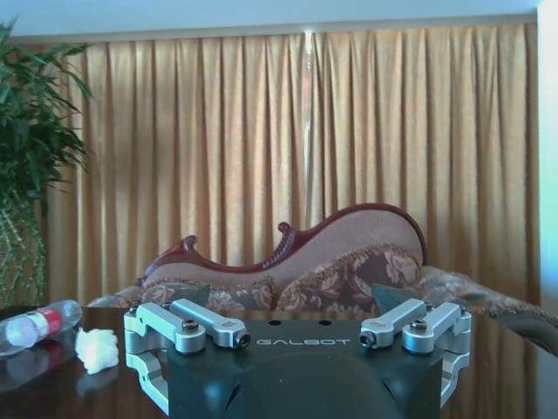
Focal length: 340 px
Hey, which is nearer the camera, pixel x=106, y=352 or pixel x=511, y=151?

It's pixel x=106, y=352.

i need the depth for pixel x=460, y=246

About 2.48m from the camera.

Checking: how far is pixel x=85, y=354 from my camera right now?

Roughly 0.53m.

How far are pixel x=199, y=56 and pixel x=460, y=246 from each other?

Roughly 2.42m in a straight line.

